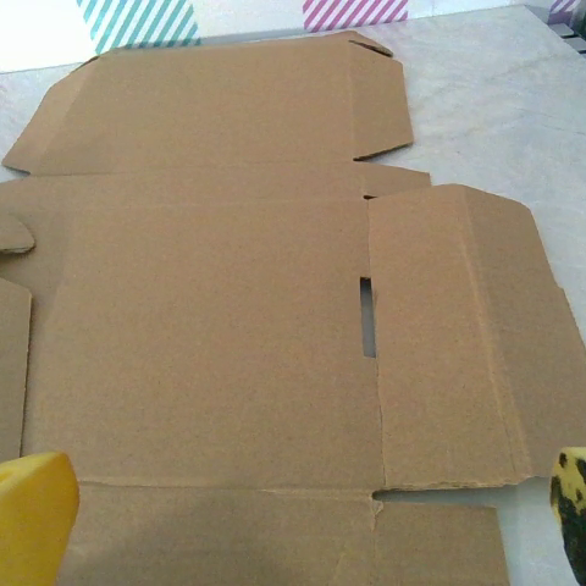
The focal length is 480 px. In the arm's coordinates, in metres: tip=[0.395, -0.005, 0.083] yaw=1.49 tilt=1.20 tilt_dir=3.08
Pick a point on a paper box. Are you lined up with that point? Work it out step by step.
Paper box: pixel (202, 331)
Where the gripper would land if lowered straight down: (325, 562)
Error right in the image ≈ -0.047 m
Error up in the image ≈ 0.082 m
Image right, in the arm's axes = (cos(yaw), sin(yaw)) = (cos(1.49), sin(1.49)) = (0.081, 0.997)
Image up, in the arm's axes = (-sin(yaw), cos(yaw)) = (-0.997, 0.081)
Move = error right × image right + error up × image up = -0.047 × (0.081, 0.997) + 0.082 × (-0.997, 0.081) = (-0.086, -0.040) m
Target = tip + move = (0.395, -0.005) + (-0.086, -0.040) = (0.309, -0.045) m
Distance to move = √((-0.086)² + (-0.040)²) = 0.095 m
Lined up (within 0.02 m)? 0.095 ≥ 0.02, so no
